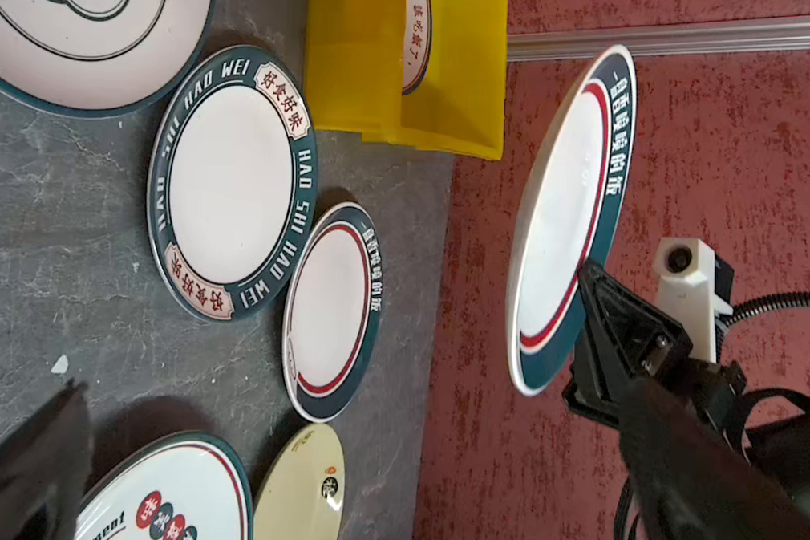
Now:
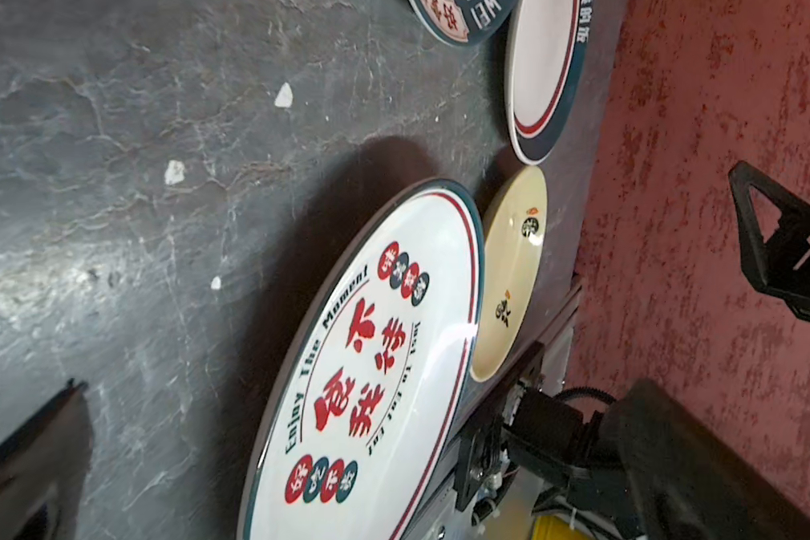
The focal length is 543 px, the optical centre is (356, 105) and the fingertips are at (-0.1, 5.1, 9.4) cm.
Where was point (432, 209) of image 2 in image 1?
[193, 460]
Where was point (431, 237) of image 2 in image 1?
[195, 490]
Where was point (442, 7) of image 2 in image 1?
[209, 294]
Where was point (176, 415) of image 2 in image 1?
out of view
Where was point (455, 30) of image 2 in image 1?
[218, 310]
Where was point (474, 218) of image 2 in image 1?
[240, 472]
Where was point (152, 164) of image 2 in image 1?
out of view
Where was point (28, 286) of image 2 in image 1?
out of view
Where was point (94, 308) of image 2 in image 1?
out of view
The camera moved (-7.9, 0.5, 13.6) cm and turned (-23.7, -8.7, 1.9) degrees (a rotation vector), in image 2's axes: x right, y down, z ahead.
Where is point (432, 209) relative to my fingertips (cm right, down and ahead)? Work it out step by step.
In image 1: (193, 460)
Lens distortion: small
With the camera's turn undone = (193, 460) rotated by (23.7, 8.7, -1.9) degrees = (304, 193)
Shift in x = 304 - 432 = -128 px
Pixels from centre = 304 - 356 = -52 px
Depth = (focal length * move right - pixels from centre * move ahead) / shift = (543 * (-7.9) - (-52) * 13.6) / (-128) = (-4289.7 - (-707.2)) / (-128) = -3582.5 / (-128) = 28.0 cm
Right of the camera ≈ 3.9 cm
Down from the camera ≈ 5.0 cm
Offset = (right, down, depth) - fingertips = (3.9, 5.0, 28.0) - (-0.1, 5.1, 9.4) = (4.0, -0.1, 18.6) cm
Between the fingers? no
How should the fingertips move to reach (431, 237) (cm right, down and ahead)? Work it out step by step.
In image 1: (195, 490)
Lens distortion: small
With the camera's turn undone = (195, 490) rotated by (23.7, 8.7, -1.9) degrees = (308, 214)
Shift in x = 308 - 431 = -123 px
Pixels from centre = 308 - 356 = -48 px
Depth = (focal length * move right - pixels from centre * move ahead) / shift = (543 * (-7.9) - (-48) * 13.6) / (-123) = (-4289.7 - (-652.8)) / (-123) = -3636.9 / (-123) = 29.6 cm
Right of the camera ≈ 4.1 cm
Down from the camera ≈ 6.8 cm
Offset = (right, down, depth) - fingertips = (4.1, 6.8, 29.6) - (-0.1, 5.1, 9.4) = (4.2, 1.7, 20.2) cm
Between the fingers? no
